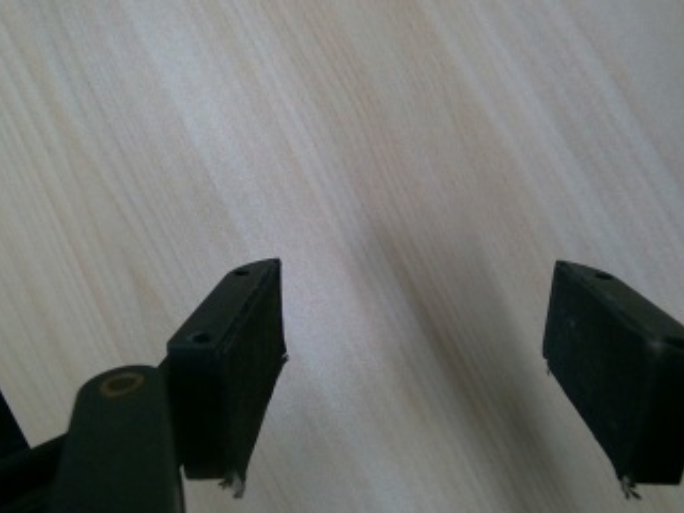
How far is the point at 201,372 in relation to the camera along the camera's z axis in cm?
6.9

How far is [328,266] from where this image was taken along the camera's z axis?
144mm

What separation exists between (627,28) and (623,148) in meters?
0.033

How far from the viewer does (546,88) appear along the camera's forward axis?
0.128 meters

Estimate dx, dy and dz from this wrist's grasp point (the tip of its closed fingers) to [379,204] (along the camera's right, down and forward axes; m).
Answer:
(-0.004, -0.024, 0.028)

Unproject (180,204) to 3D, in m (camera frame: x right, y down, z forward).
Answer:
(-0.051, -0.017, 0.151)

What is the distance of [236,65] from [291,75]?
18 mm

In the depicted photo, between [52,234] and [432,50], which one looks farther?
[52,234]

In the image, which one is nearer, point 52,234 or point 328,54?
point 328,54

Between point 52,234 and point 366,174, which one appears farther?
point 52,234

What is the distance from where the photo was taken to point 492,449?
0.140 m

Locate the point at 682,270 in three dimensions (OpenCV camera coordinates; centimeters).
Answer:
(9.7, 0.4, 12.5)

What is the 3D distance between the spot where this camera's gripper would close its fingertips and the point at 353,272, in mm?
34

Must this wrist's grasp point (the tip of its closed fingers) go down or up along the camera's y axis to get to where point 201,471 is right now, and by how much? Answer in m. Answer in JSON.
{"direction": "down", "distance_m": 0.025}

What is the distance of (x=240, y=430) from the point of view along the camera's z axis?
0.248 feet

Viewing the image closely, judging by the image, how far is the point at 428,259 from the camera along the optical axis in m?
0.139

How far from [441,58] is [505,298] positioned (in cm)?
7.3

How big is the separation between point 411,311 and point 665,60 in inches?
3.92

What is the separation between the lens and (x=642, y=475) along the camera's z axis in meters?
0.069

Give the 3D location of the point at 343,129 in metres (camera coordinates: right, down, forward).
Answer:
(0.001, -0.038, 0.140)

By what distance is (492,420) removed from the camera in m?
0.139

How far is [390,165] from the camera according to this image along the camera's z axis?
13.9 centimetres

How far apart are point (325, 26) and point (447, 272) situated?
82mm

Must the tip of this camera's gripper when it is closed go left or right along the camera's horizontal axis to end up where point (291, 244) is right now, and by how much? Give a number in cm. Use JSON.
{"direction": "left", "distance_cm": 3.1}

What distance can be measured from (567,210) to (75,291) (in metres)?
0.160
